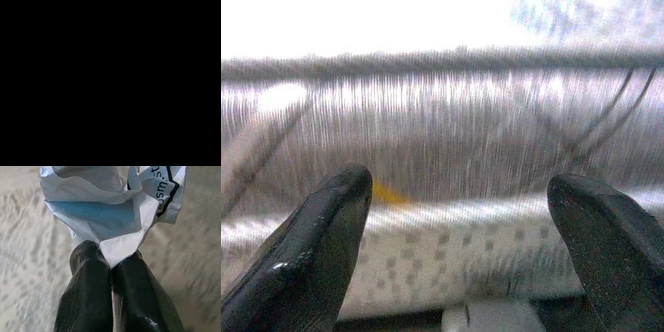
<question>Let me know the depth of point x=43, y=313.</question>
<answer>Its depth is about 18.8 centimeters.</answer>
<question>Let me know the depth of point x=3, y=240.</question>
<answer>Its depth is about 31.3 centimeters.</answer>
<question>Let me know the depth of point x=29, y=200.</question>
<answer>Its depth is about 47.0 centimeters.</answer>
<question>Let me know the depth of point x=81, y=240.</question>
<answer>Its depth is about 10.6 centimeters.</answer>
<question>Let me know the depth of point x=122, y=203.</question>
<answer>Its depth is about 10.5 centimeters.</answer>
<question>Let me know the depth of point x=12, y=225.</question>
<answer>Its depth is about 35.7 centimeters.</answer>
